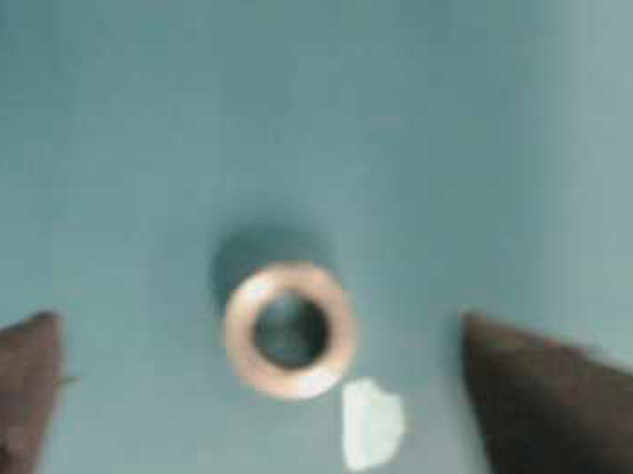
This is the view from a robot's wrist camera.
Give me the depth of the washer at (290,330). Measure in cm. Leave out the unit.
22.3
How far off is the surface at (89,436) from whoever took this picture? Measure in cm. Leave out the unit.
22.5
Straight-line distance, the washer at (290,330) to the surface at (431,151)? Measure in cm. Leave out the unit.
4.4
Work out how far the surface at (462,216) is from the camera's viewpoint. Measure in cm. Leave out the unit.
22.2
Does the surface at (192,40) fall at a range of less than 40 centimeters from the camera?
yes
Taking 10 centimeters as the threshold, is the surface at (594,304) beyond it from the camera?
yes
